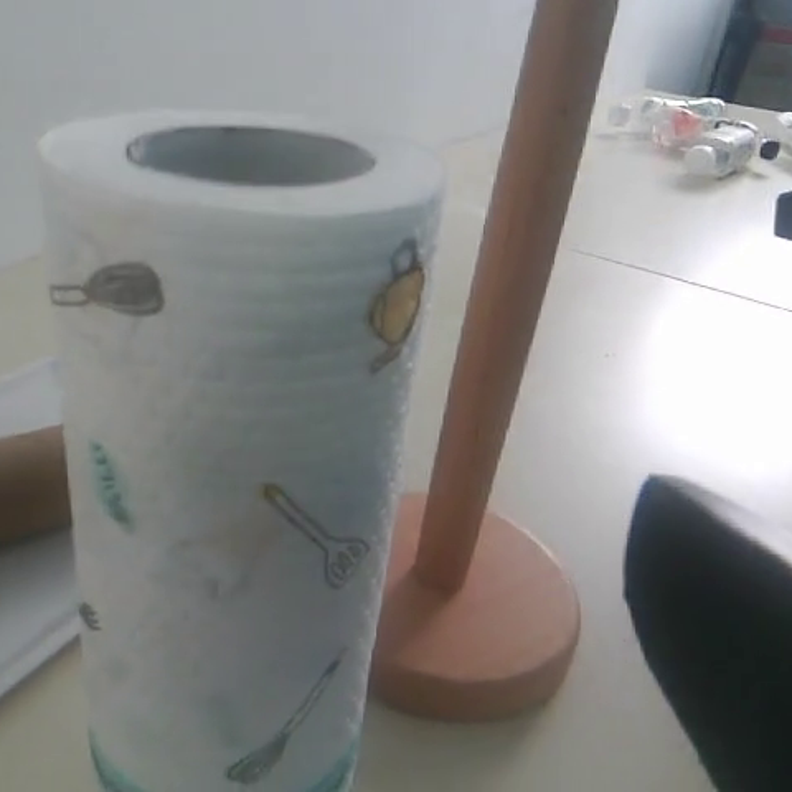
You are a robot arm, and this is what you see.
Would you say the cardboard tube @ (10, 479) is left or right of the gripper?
I'm going with left.
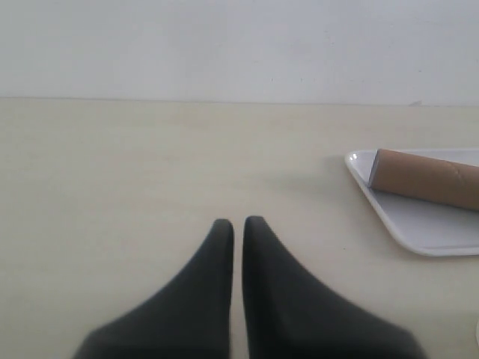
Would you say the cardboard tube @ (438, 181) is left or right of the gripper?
I'm going with right.
